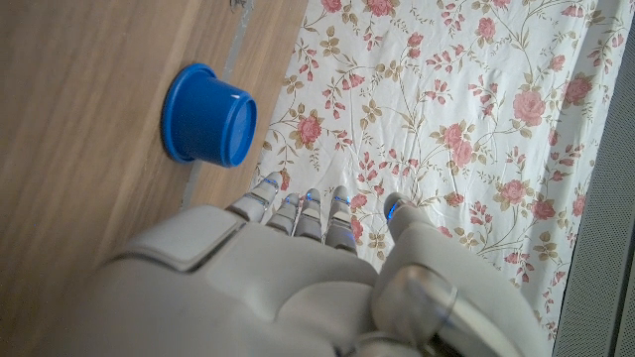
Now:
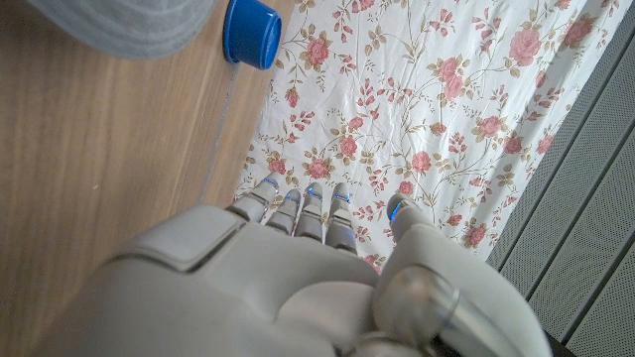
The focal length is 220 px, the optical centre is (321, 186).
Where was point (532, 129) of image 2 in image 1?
[561, 190]
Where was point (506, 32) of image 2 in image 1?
[506, 95]
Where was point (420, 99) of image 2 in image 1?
[428, 169]
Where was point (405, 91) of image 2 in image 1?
[410, 162]
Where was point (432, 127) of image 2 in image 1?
[447, 198]
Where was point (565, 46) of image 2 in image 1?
[568, 103]
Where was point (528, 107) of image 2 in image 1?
[548, 166]
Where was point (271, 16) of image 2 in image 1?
[237, 98]
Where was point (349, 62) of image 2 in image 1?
[345, 138]
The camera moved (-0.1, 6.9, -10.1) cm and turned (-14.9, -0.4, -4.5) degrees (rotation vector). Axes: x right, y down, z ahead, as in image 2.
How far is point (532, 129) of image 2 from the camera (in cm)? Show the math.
In image 1: (561, 190)
Lens distortion: small
Without the rotation = (561, 190) rotated by (14.9, 0.4, 4.5) degrees = (570, 151)
Parallax in x = 570 - 532 = 38 px
Pixels from centre = 570 - 321 = 249 px
Depth = (focal length * move right - pixels from centre * move ahead) / parallax = (220 * (-0.1) - 249 * (-10.1)) / 38 = (-22 - (-2514.9)) / 38 = 2492.9 / 38 = 65.6 cm
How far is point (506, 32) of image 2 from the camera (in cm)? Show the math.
In image 1: (506, 95)
Lens distortion: small, but non-square pixels can throw off triangulation
Estimated depth: about 58.7 cm
